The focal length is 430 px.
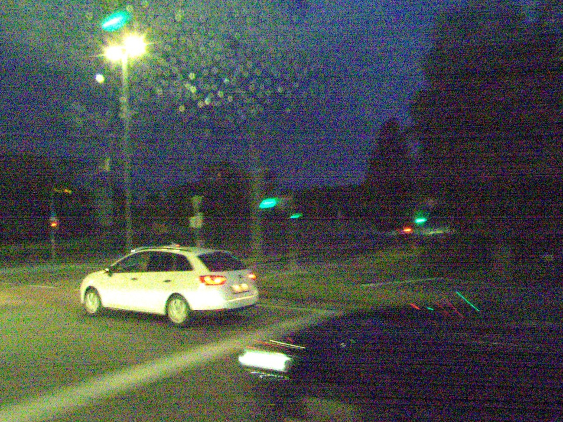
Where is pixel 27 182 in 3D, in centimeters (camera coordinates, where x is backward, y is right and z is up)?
(-4967, -2985, 322)

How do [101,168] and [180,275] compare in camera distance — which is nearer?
[180,275]

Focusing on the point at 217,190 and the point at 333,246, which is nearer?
the point at 333,246

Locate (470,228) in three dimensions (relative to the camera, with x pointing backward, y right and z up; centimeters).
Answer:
(-2915, 1278, -116)

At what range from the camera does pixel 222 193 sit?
6420cm

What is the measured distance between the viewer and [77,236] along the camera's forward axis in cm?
4603

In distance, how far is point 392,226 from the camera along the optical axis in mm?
35074

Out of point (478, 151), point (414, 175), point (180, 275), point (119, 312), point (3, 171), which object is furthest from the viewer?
point (3, 171)

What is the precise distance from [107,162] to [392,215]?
68.9 feet

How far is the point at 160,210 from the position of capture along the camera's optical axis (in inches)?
1836

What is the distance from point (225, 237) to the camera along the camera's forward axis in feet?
182

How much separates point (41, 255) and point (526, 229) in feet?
114

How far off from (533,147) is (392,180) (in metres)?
13.3

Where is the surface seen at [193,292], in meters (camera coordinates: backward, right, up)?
(-7.39, -1.55, -1.38)

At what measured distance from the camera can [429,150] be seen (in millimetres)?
28269

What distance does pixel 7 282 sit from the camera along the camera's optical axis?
16.7 metres

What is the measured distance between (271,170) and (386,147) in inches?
947

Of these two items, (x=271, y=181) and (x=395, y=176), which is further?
(x=395, y=176)

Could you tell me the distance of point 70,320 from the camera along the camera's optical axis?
8.17 meters

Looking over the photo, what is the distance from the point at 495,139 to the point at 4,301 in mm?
19046

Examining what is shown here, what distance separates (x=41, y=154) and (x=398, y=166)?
40.5m

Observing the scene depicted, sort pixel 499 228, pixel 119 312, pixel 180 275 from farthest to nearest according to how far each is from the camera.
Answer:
pixel 499 228 > pixel 119 312 > pixel 180 275

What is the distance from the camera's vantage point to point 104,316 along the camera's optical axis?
337 inches
